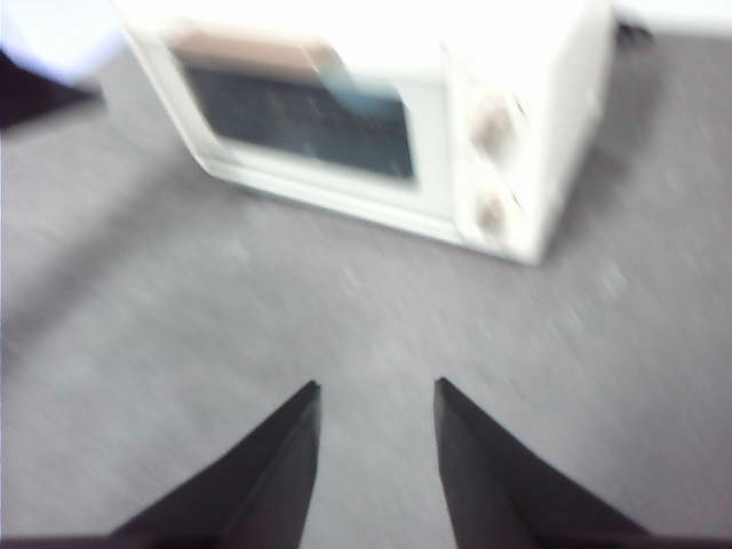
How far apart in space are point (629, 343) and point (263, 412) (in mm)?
281

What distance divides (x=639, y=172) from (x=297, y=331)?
13.98 inches

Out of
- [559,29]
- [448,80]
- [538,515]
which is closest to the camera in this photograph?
[538,515]

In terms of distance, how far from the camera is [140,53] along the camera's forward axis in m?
0.453

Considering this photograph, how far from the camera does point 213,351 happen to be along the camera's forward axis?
0.440 meters

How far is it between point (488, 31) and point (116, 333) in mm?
395

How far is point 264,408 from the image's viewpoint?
1.310 feet

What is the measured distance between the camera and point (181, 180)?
23.43 inches

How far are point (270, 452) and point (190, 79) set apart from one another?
0.443 metres

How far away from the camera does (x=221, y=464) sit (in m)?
0.084

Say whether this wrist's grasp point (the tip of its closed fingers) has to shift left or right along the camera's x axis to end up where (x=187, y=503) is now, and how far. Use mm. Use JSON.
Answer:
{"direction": "left", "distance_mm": 27}

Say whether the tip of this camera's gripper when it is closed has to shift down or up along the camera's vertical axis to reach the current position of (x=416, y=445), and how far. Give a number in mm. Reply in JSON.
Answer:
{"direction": "down", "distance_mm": 92}

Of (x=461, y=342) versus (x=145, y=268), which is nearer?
(x=461, y=342)

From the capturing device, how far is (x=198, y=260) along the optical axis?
0.510m

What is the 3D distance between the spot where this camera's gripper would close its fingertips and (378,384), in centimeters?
27.9

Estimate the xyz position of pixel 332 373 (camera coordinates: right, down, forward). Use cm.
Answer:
(-3.4, 8.0, 41.0)

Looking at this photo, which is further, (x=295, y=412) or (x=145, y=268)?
(x=145, y=268)

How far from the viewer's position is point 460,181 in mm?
384

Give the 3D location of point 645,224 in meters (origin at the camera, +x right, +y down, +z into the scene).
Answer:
(0.237, -0.042, 0.455)

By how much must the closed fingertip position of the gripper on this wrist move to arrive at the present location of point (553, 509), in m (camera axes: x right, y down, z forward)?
(0.023, 0.003, -0.053)

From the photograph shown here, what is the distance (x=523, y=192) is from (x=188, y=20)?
0.281 m

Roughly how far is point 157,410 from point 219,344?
69 mm

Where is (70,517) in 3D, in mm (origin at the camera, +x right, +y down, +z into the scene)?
(-217, 175, 368)

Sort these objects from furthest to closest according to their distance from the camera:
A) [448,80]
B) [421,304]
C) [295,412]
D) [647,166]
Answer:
[647,166]
[421,304]
[448,80]
[295,412]

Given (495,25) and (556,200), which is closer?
(495,25)

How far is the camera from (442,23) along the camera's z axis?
306 millimetres

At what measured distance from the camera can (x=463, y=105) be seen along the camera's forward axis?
0.331m
